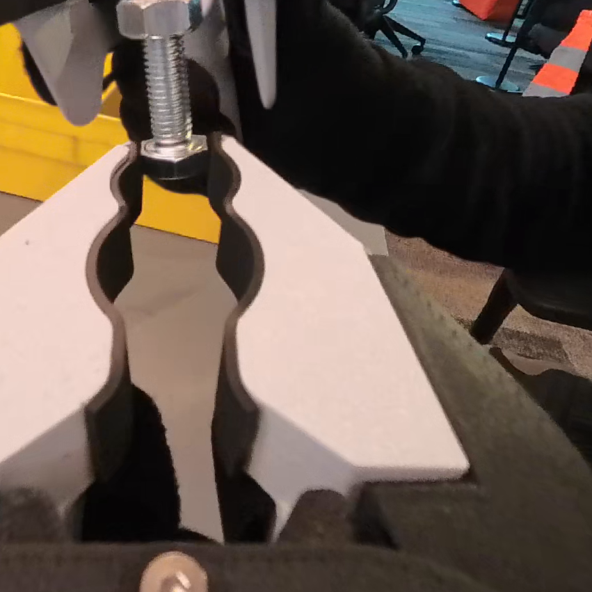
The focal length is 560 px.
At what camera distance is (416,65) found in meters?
0.323

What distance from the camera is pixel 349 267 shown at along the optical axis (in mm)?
96

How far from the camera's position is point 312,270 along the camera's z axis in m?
0.094

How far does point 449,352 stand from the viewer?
0.279 feet

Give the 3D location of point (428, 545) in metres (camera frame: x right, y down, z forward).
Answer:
(0.012, 0.024, 0.065)

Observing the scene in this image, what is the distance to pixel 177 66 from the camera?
0.381ft

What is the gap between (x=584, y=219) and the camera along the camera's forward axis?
0.358 m

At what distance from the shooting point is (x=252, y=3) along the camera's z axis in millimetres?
150

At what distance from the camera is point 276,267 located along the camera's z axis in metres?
0.094

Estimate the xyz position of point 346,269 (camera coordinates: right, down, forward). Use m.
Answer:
(0.007, -0.005, 0.095)

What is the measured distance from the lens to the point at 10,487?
61mm
